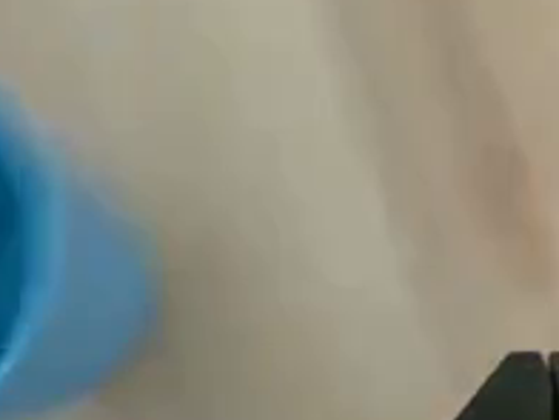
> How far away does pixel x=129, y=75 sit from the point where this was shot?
0.300m
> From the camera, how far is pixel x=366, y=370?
0.269m
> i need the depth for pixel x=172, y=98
0.296m
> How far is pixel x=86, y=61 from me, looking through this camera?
0.304m
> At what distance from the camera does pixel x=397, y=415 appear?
0.265m
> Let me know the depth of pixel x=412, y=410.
0.264m
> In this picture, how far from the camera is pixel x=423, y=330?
0.268m
